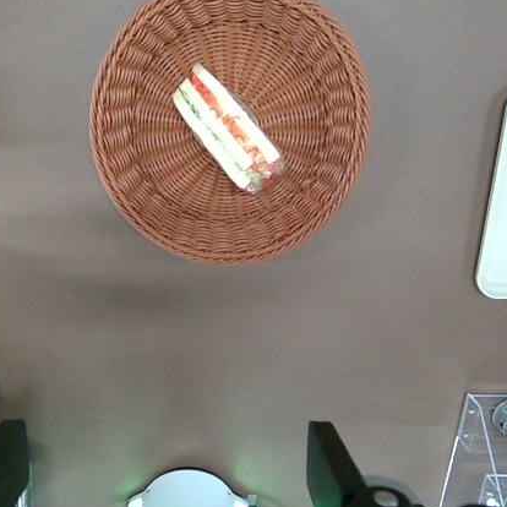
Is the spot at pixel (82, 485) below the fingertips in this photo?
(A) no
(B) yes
B
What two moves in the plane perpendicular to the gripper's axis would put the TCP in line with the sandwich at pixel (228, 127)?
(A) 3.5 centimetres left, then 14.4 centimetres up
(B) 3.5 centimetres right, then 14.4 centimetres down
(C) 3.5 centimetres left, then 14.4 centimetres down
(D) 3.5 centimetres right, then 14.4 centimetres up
D
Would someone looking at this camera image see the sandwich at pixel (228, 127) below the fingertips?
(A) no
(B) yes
A
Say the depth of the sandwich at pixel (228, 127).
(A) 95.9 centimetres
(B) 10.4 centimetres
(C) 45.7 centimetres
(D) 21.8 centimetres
C
